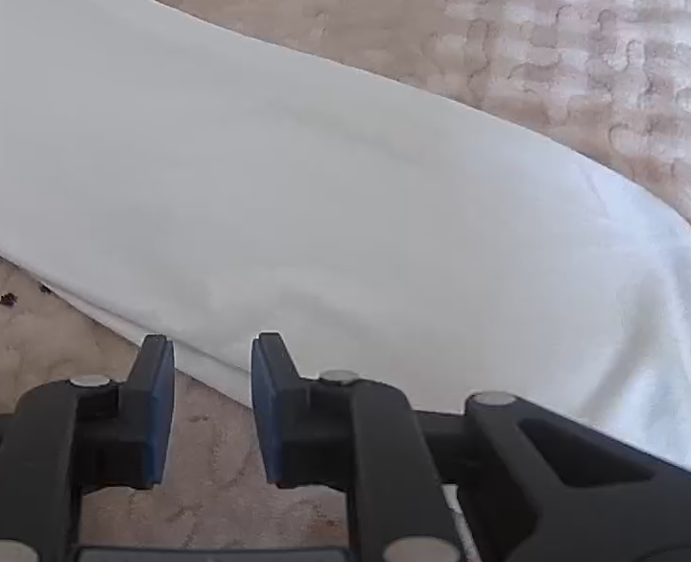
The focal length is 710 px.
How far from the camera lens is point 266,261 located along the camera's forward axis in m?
0.22

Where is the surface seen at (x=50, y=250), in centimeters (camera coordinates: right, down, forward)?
(-9.7, -0.9, 22.2)

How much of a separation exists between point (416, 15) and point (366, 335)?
151 mm

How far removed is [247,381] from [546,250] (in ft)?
0.32

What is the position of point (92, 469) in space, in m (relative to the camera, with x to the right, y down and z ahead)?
(-0.033, 0.026, 0.090)

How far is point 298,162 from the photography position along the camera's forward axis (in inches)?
9.31

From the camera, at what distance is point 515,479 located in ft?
0.25

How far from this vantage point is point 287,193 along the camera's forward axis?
0.23 meters

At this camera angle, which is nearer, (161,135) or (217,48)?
(161,135)

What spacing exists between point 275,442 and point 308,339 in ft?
0.33

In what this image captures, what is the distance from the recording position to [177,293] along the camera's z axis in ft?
0.69

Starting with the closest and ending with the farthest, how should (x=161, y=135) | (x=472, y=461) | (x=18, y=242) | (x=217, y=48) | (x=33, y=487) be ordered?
1. (x=33, y=487)
2. (x=472, y=461)
3. (x=18, y=242)
4. (x=161, y=135)
5. (x=217, y=48)

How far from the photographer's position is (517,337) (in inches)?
7.71

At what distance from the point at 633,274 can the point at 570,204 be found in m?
0.03

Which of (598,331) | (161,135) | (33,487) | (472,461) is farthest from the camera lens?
(161,135)

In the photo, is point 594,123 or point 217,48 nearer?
point 594,123

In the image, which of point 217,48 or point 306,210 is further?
point 217,48

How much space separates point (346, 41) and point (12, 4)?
17.1 cm

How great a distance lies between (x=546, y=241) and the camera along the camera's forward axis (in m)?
0.21

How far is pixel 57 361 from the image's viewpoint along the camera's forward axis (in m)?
0.20

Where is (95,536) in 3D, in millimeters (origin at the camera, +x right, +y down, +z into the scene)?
(-65, 72, 179)

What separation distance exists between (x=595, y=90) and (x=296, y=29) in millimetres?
127

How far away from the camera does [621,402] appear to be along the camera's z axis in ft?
0.59
